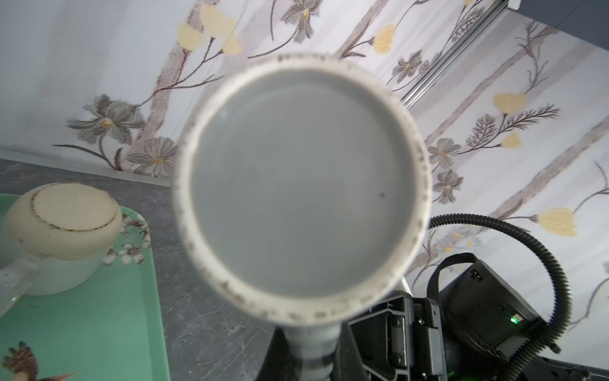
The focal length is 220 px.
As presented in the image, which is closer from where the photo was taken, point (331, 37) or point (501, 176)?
point (331, 37)

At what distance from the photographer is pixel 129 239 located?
36.3 centimetres

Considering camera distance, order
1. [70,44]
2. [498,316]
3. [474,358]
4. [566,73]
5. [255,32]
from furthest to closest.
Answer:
[566,73] → [255,32] → [70,44] → [474,358] → [498,316]

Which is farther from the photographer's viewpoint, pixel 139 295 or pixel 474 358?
pixel 139 295

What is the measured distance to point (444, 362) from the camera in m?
0.155

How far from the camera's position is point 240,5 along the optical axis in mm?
376

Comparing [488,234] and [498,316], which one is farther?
[488,234]

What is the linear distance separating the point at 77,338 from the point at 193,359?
134mm

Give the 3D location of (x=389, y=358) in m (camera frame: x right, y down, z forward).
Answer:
(0.060, 0.110, 0.152)

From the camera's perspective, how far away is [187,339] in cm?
33.1

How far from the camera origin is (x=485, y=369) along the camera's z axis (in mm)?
204

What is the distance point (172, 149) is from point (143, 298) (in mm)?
291

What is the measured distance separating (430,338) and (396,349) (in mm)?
27

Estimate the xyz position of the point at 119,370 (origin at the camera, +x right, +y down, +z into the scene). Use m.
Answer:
(-0.211, 0.191, 0.264)

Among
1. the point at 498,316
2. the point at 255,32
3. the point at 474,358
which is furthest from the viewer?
the point at 255,32

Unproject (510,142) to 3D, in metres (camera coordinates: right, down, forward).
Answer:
(0.614, -0.135, 0.619)

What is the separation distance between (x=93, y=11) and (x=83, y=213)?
0.839 feet

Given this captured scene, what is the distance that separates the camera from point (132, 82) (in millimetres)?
378

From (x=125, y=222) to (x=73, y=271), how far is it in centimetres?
12.9

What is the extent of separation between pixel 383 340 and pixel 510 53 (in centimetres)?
91.7

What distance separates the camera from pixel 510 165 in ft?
2.009

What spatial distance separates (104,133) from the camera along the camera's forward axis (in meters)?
0.407

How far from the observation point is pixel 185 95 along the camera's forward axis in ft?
1.423
